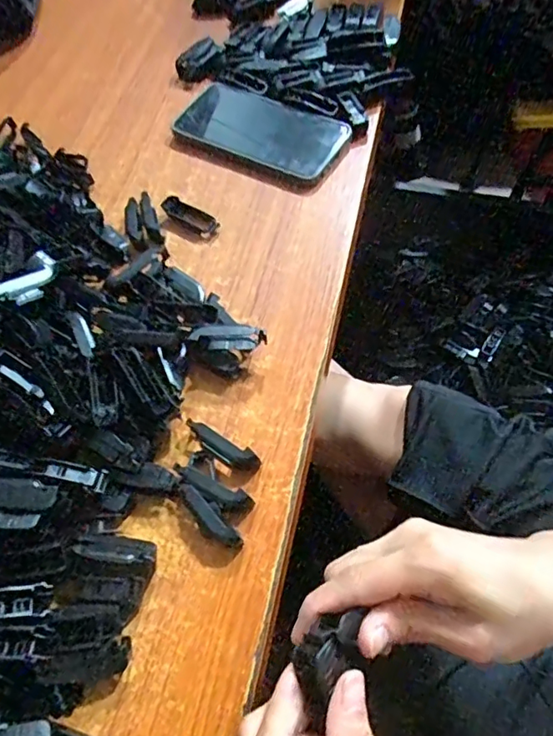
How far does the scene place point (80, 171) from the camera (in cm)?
48.9

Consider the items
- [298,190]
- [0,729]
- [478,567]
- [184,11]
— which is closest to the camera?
[478,567]

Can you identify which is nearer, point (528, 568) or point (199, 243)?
point (528, 568)

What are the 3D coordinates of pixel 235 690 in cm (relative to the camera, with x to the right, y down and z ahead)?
(-2.2, 17.5, 28.5)

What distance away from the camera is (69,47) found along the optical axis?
0.62 meters

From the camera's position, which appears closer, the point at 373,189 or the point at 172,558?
the point at 172,558

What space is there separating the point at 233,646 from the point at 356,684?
0.10m

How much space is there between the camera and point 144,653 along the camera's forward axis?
11.80 inches

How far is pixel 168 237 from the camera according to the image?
1.503ft

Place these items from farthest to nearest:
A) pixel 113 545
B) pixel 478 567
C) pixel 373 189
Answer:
1. pixel 373 189
2. pixel 113 545
3. pixel 478 567

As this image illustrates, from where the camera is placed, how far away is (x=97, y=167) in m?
0.51

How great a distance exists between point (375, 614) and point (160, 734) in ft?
0.47

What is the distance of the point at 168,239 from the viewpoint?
17.96 inches

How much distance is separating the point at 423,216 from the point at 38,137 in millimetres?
567

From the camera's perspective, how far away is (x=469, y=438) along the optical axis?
43.1cm

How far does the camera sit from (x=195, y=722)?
0.28 meters

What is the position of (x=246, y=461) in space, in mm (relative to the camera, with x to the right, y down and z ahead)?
(-20, 60, 337)

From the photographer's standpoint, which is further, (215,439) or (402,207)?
(402,207)

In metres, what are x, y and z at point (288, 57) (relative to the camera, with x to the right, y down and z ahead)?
(0.012, -0.312, 0.530)

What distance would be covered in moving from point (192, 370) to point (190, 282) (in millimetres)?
73

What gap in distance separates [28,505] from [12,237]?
0.20m

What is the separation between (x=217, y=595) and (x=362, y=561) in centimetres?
10.5

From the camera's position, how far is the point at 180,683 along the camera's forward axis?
0.951ft
